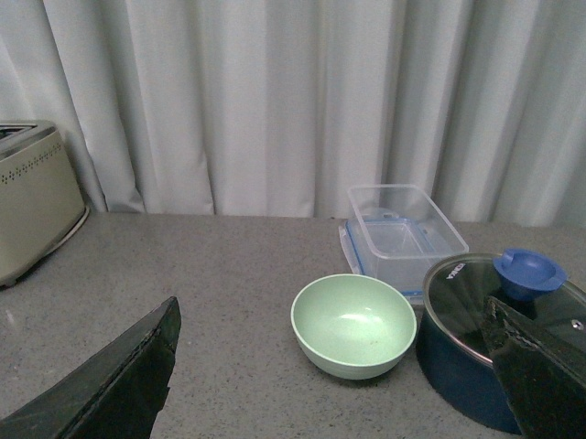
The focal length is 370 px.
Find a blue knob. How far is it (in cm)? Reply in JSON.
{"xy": [530, 273], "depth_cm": 33.3}
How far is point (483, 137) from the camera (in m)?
0.610
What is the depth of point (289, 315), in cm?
47.3
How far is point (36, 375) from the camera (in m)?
0.396
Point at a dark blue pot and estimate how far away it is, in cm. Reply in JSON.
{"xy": [458, 375], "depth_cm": 33.6}
